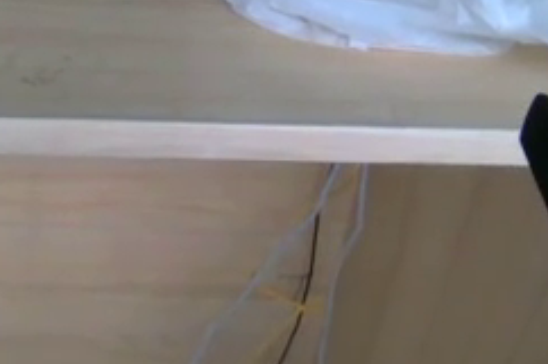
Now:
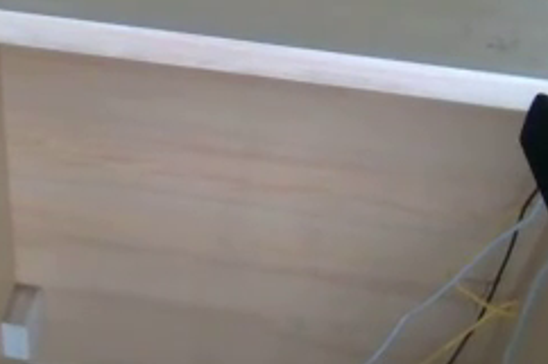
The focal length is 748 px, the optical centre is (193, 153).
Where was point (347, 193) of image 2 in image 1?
[141, 202]
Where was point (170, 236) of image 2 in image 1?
out of view
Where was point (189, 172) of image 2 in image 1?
out of view
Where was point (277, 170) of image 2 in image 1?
[63, 187]
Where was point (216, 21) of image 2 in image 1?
out of view
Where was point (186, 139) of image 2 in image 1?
out of view
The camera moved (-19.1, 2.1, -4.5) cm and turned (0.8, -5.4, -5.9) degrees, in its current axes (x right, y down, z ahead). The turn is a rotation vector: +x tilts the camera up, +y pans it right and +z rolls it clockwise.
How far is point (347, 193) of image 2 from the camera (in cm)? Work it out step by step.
In image 1: (141, 202)
Lens distortion: small
With the camera's turn undone = (141, 202) rotated by (-0.8, 5.4, 5.9) degrees = (206, 210)
Shift in x = 206 - 347 = -141 px
Pixels from centre = 206 - 193 = 13 px
Depth = (focal length * move right - pixels from centre * move ahead) / shift = (748 * (-19.1) - 13 * (-4.5)) / (-141) = (-14286.8 - (-58.5)) / (-141) = -14228.3 / (-141) = 100.9 cm
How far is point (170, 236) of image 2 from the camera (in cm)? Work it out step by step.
In image 1: out of view, so can't triangulate
Depth by eye ≈ 109.5 cm
